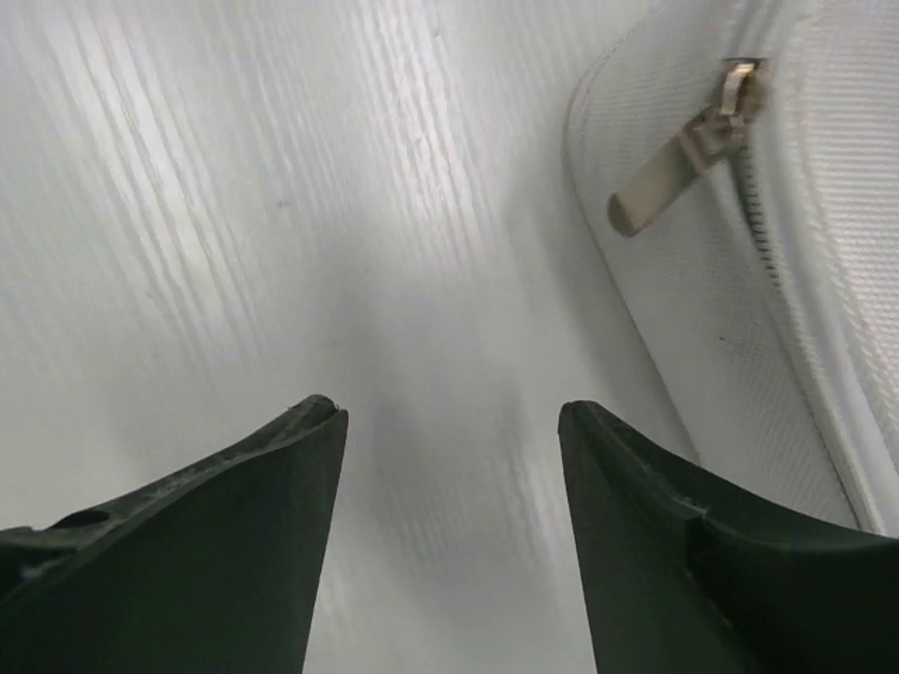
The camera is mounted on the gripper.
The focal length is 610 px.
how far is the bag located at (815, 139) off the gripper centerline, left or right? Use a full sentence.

In the left-right direction, the bag located at (815, 139) is displaced from the claw by 66 millimetres right.

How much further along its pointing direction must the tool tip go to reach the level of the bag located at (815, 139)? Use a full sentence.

In the gripper's forward direction, the gap from the tips to the bag located at (815, 139) measures 15 millimetres.

